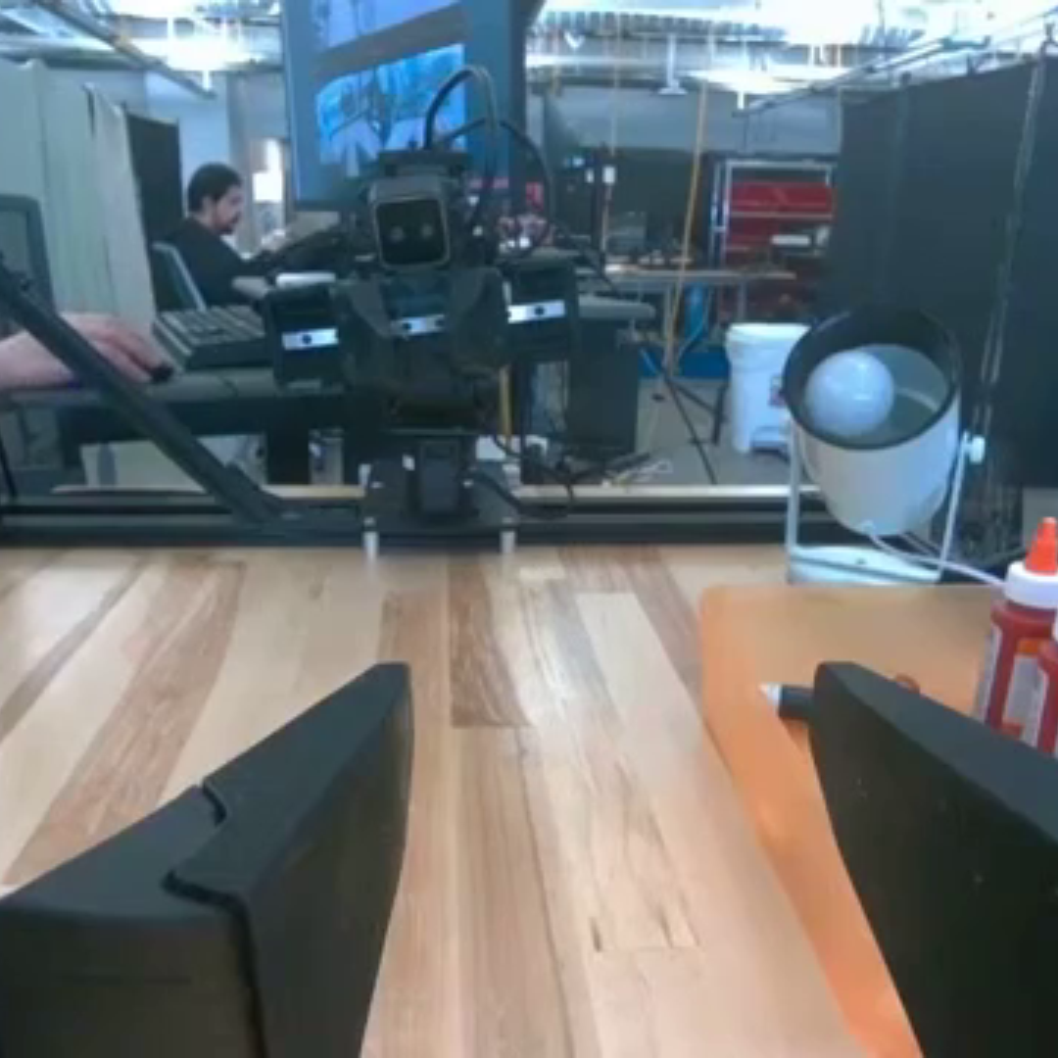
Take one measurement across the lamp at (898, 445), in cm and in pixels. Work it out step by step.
Real span ≈ 12.8 cm
Edges: (793, 448), (984, 444)
Apparent span = √((984 − 793)² + (448 − 444)²) = 191 px
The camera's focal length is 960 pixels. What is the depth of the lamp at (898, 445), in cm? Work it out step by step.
Distance from the camera = focal length × real span ÷ apparent span = 960 × 12.8 ÷ 191 = 64.3 cm
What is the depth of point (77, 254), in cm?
294.3
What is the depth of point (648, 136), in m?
4.132
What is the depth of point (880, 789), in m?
0.089
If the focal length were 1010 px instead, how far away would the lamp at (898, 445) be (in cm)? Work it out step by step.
Distance from the camera = focal length × real span ÷ apparent span = 1010 × 12.8 ÷ 191 = 67.7 cm
